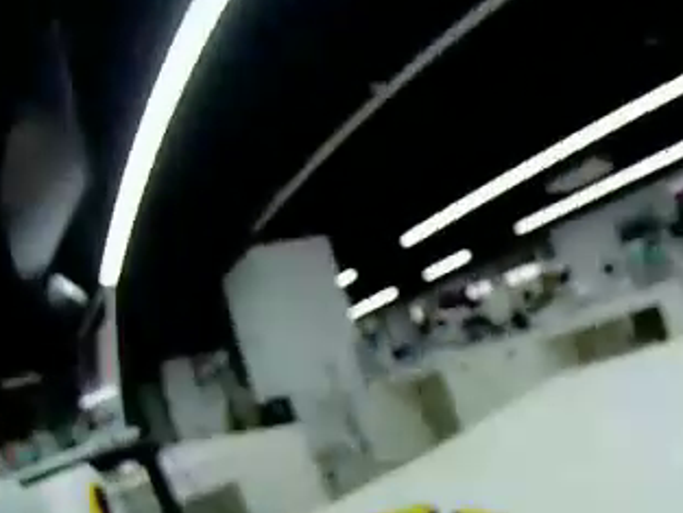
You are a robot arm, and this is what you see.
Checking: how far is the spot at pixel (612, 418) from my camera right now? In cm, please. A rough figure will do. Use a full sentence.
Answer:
The spot at pixel (612, 418) is at a depth of 47 centimetres.
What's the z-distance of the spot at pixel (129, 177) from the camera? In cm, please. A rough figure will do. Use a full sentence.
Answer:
The picture puts the spot at pixel (129, 177) at a depth of 299 centimetres.
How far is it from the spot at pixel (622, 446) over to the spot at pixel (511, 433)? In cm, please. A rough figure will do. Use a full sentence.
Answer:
The spot at pixel (622, 446) and the spot at pixel (511, 433) are 26 centimetres apart.
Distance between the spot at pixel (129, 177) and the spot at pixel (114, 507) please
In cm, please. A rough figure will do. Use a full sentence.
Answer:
The real-world distance between the spot at pixel (129, 177) and the spot at pixel (114, 507) is approximately 318 centimetres.
